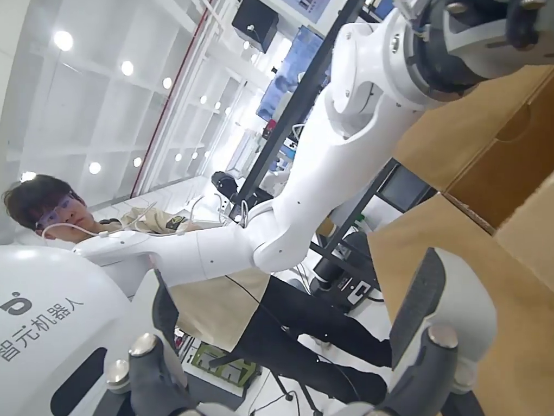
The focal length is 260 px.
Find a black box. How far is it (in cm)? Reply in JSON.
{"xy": [256, 22], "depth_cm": 276.4}
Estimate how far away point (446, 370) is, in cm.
6.4
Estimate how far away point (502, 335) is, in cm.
17.7
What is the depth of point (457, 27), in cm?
12.9
